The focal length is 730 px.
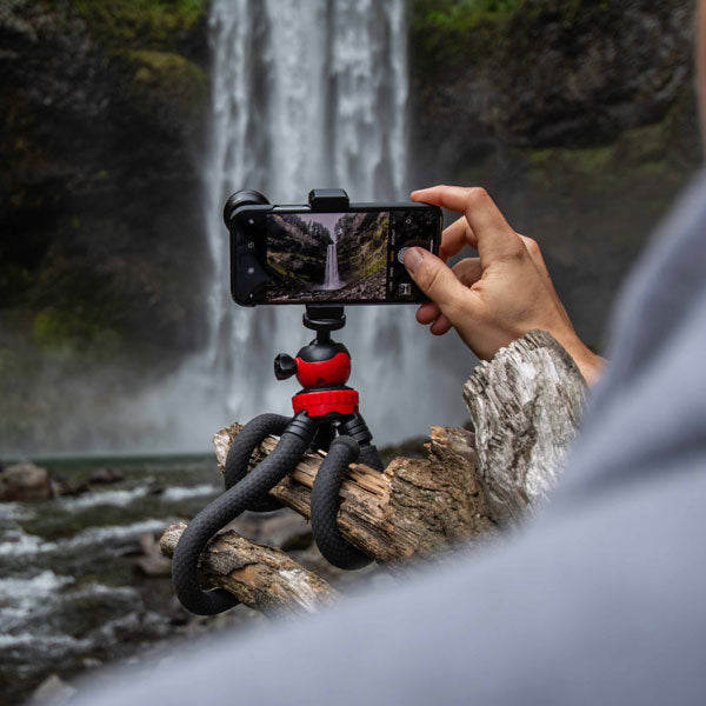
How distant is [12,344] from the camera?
37.7 feet

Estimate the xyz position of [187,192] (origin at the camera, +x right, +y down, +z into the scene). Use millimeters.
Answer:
(-2790, -2711, 12297)

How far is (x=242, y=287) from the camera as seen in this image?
4.08 ft

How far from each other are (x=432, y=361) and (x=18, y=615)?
9.00 m

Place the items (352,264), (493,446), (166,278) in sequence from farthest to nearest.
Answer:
1. (166,278)
2. (352,264)
3. (493,446)

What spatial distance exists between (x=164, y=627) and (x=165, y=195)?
922cm

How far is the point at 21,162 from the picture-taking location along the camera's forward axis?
11.0 m

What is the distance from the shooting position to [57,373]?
1184 centimetres

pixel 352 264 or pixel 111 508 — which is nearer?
pixel 352 264

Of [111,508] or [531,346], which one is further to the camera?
[111,508]

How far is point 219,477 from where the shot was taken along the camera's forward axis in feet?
28.8

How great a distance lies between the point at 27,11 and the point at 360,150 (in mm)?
5219

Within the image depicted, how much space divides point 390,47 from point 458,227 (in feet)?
36.7

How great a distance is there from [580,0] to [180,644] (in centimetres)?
1021

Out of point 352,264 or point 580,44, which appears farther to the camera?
point 580,44

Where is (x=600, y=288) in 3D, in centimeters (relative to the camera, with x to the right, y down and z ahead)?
(393, -102, 1157)

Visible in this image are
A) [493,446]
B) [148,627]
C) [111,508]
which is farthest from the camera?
[111,508]

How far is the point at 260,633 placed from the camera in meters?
0.23

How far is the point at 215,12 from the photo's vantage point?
459 inches

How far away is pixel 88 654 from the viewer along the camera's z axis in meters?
3.97

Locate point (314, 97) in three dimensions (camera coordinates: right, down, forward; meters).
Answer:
(-0.62, -4.13, 11.75)

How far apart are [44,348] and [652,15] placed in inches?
411

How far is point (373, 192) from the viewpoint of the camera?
11.7 m
